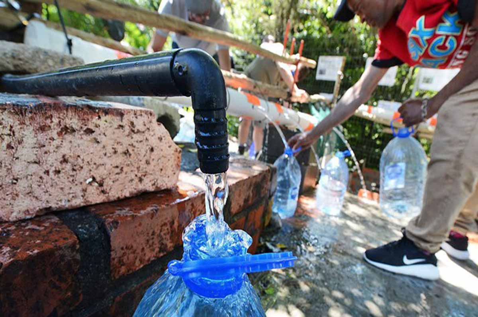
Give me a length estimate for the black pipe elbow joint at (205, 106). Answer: 111 millimetres
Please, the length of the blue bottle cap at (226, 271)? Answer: 107 millimetres
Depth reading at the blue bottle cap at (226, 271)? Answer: 279 millimetres
